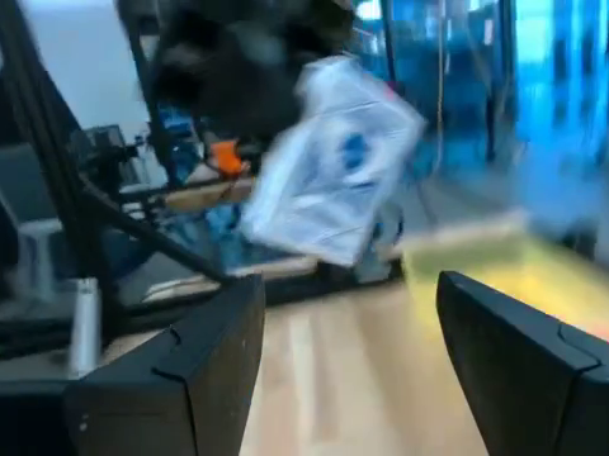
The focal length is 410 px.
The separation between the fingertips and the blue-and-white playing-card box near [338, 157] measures 4.4 inches.
